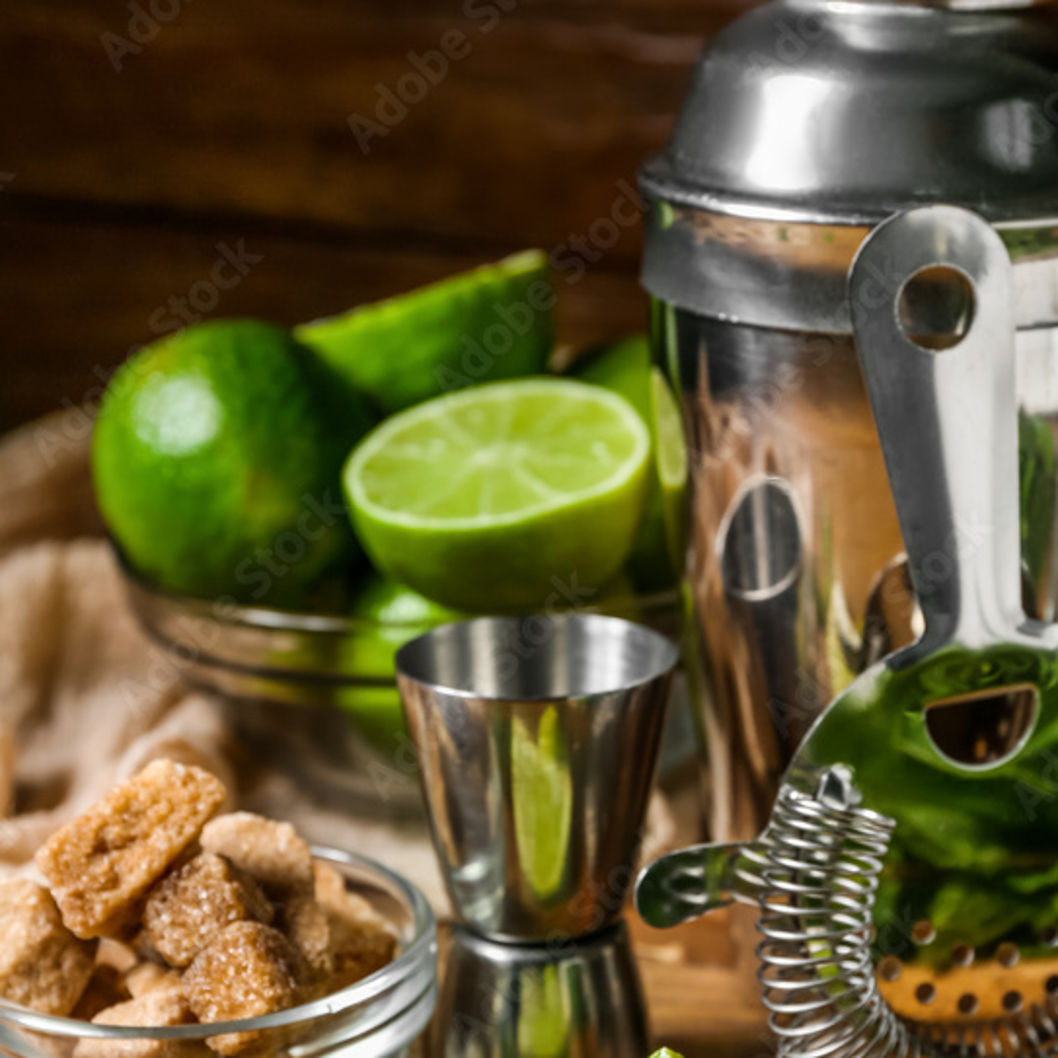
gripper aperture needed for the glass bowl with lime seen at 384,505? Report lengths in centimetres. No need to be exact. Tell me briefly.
My estimate is 10 cm.
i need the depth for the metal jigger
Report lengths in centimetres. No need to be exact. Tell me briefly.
Roughly 46 cm.
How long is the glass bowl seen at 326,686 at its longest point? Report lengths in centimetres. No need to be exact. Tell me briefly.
Best guess, 10 cm.
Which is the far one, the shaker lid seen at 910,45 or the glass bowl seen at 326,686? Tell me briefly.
It's the glass bowl.
